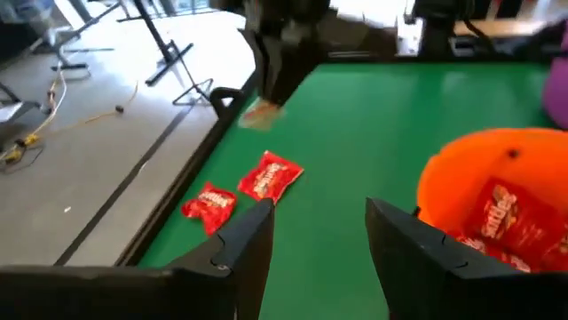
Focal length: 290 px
Query: Please work out how wide the red packets at 269,176 is.
(A) 5.2 centimetres (B) 8.2 centimetres
Result: (B) 8.2 centimetres
Query: From the camera, how far is the red packets at 269,176?
(A) 8.5 centimetres (B) 44.5 centimetres (C) 14.7 centimetres (D) 25.6 centimetres
Result: (B) 44.5 centimetres
